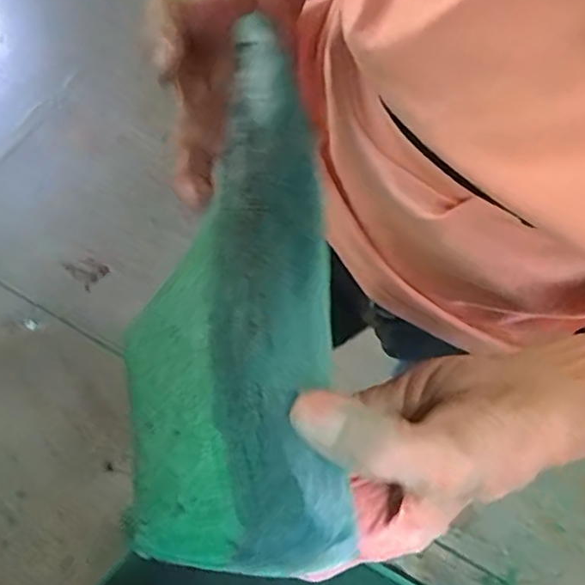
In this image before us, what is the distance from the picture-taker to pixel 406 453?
0.206 m

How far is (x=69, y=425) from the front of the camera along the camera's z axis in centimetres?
124.2

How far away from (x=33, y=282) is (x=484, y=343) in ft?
3.798

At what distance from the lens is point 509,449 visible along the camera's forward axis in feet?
0.763

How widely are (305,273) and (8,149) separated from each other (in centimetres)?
148.9

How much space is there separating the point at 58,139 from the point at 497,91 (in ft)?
4.836

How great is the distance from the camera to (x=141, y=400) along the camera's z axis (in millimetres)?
249

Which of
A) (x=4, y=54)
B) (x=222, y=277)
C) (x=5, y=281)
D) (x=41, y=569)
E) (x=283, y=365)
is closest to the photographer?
(x=283, y=365)

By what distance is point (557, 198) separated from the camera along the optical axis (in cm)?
27.7

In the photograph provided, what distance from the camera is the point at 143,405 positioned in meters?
0.248

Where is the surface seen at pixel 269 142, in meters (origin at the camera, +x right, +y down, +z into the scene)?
(-0.010, -0.063, 0.249)

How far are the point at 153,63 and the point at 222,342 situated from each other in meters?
1.651

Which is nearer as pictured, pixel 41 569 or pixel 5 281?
pixel 41 569

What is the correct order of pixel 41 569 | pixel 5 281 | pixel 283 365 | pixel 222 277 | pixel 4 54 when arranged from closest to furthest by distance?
1. pixel 283 365
2. pixel 222 277
3. pixel 41 569
4. pixel 5 281
5. pixel 4 54

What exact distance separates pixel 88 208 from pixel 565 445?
1.369m

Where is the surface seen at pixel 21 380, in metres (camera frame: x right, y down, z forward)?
(-0.585, 0.192, 1.253)

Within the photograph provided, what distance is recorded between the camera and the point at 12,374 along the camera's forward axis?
1251 millimetres

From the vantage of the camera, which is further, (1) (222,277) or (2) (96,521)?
(2) (96,521)

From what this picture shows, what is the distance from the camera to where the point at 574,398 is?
0.251m

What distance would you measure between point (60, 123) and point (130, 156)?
20.5cm

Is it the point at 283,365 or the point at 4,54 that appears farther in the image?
the point at 4,54

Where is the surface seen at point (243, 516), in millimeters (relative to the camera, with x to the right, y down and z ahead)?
(-19, 88, 227)

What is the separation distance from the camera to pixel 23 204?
143.8 centimetres
